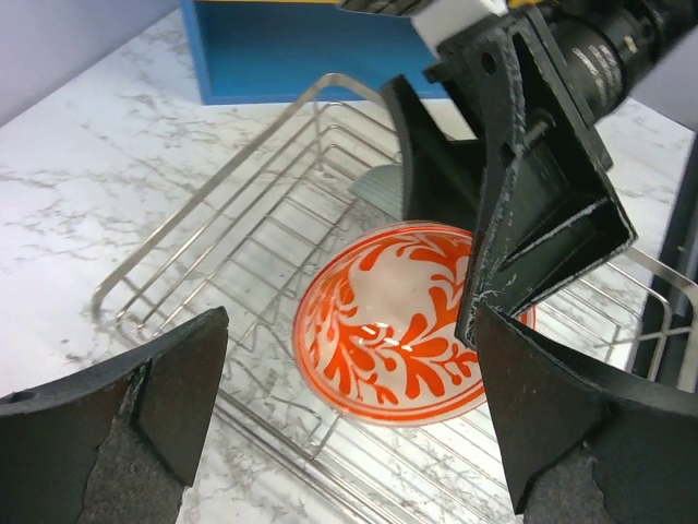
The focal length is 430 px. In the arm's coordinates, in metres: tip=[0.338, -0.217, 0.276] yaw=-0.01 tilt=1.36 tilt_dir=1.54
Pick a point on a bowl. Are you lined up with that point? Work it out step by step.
Bowl: pixel (382, 366)
Where the gripper would land if lowered vertically: (336, 374)
Gap right in the image ≈ 0.024 m
Gap up in the image ≈ 0.004 m
Image right, in the arm's axes = (cos(yaw), sin(yaw)) = (cos(-0.01), sin(-0.01)) = (1.000, -0.010)
Image up, in the arm's axes = (-sin(yaw), cos(yaw)) = (0.010, 1.000)
Move = gap right × image right + gap up × image up = 0.024 × (1.000, -0.010) + 0.004 × (0.010, 1.000) = (0.024, 0.004) m
New position = tip + move = (0.338, -0.217) + (0.024, 0.004) = (0.362, -0.213) m
Distance to move = √(0.024² + 0.004²) = 0.024 m
Lined up (within 0.02 m)? 0.024 ≥ 0.02, so no
